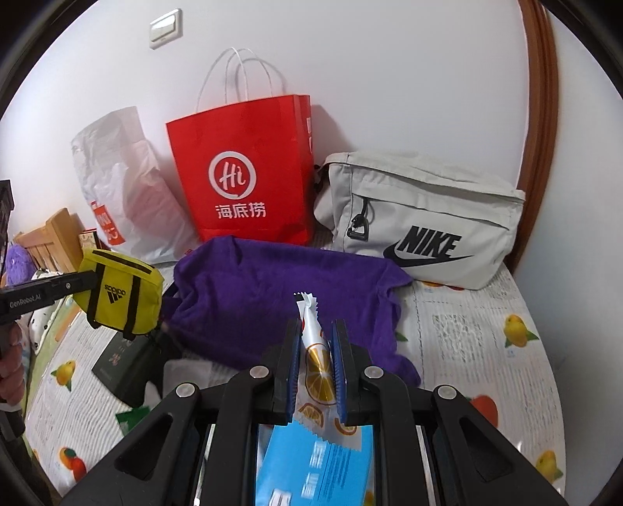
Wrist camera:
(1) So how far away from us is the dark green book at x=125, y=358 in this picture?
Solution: Roughly 20.0 centimeters from the viewpoint.
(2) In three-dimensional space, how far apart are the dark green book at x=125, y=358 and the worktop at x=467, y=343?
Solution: About 44.0 centimeters.
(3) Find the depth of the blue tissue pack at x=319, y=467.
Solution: The camera is 13.5 centimeters from the blue tissue pack at x=319, y=467.
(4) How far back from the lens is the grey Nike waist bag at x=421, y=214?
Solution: That's 31.1 centimeters.
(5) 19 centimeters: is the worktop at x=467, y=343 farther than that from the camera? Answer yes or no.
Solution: Yes.
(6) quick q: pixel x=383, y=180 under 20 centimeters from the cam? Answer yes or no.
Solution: No.
